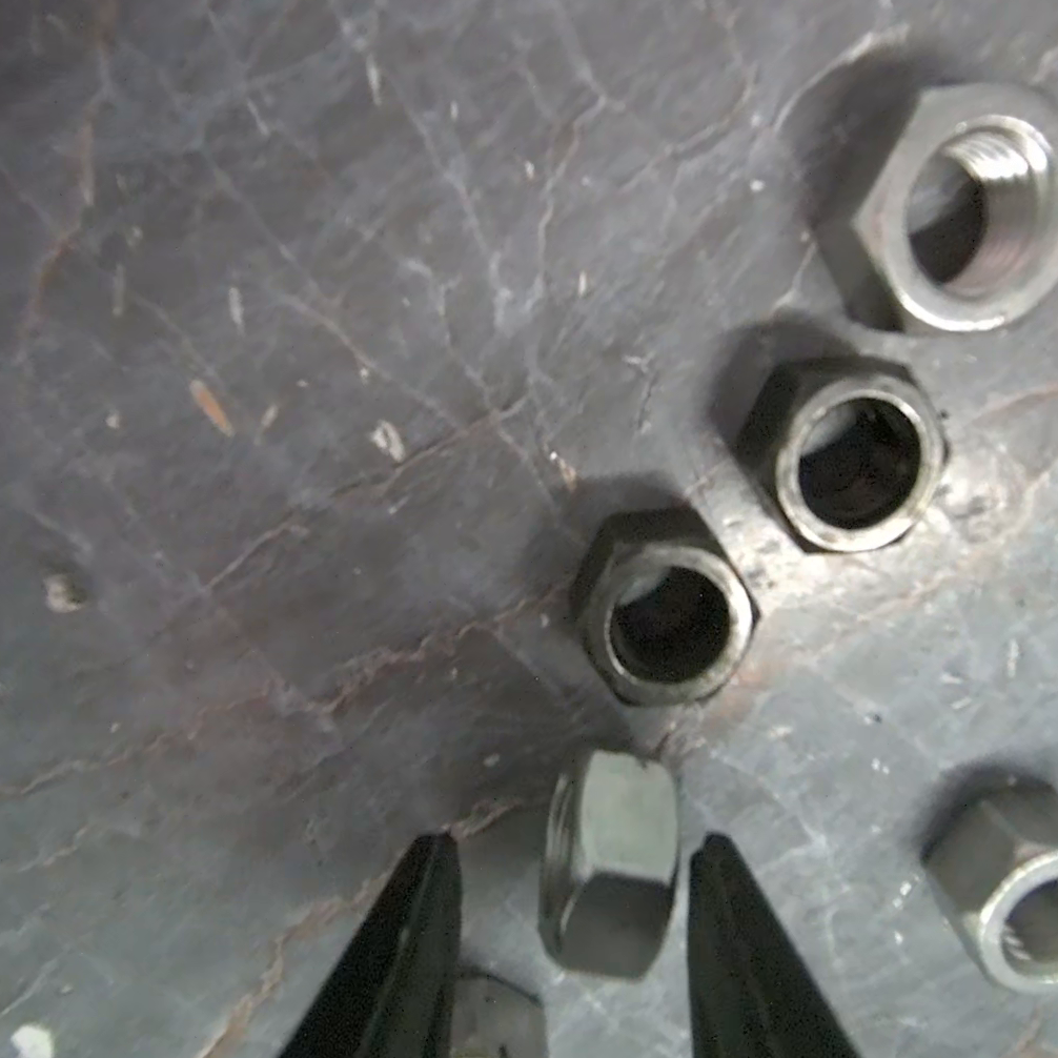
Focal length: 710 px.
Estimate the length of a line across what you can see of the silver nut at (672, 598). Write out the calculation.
Real size ≈ 2.0 cm
Edge pixels: (587, 652), (729, 562)
Size in the image = √((729 − 587)² + (652 − 562)²) = 168 px
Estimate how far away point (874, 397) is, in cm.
8.0
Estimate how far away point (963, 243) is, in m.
0.09
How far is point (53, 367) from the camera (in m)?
0.08
